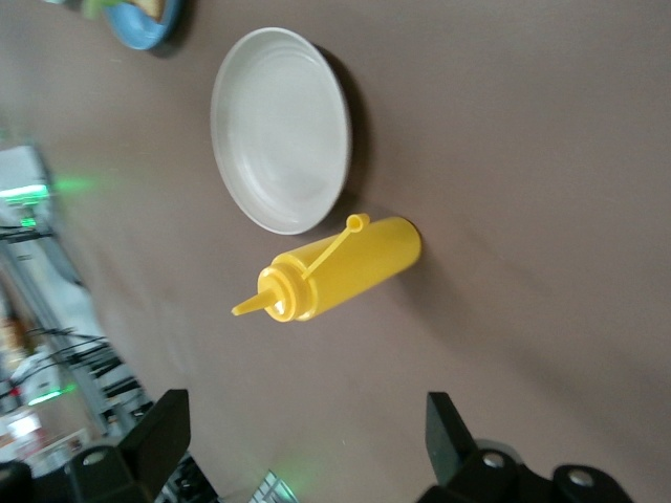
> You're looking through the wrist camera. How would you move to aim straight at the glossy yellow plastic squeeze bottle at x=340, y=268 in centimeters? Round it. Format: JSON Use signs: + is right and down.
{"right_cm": 1, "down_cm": -4}
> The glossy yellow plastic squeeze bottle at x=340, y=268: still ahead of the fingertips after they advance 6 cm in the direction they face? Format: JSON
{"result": true}
